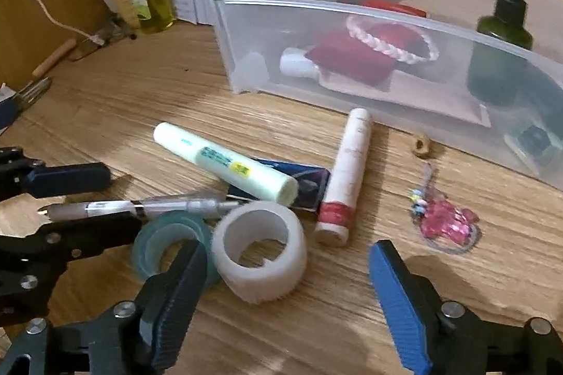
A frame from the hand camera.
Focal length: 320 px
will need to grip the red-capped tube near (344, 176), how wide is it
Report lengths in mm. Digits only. 16
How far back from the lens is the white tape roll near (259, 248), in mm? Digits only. 146
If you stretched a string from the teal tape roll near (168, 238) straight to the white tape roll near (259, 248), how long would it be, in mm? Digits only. 44
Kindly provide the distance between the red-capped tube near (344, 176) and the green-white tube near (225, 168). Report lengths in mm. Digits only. 57
